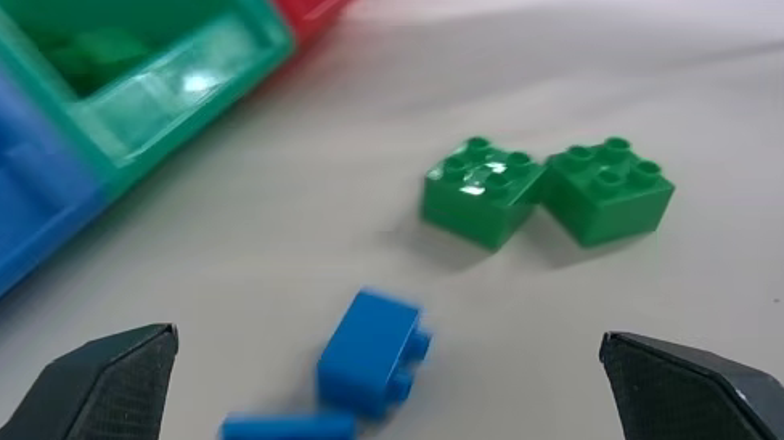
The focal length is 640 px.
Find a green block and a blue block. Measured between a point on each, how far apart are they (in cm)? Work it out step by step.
Green block: at (481, 195), depth ≈ 21.0 cm
Blue block: at (376, 341), depth ≈ 16.5 cm
Difference in the image plane ≈ 5.9 cm
Depth difference = 21.0 − 16.5 = 4.5 cm
Total distance = √(difference in the image plane² + depth difference²) = √(5.9² + 4.5²) = 7.4 cm
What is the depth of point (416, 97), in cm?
29.1
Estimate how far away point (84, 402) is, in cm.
7.0
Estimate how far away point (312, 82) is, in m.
0.303
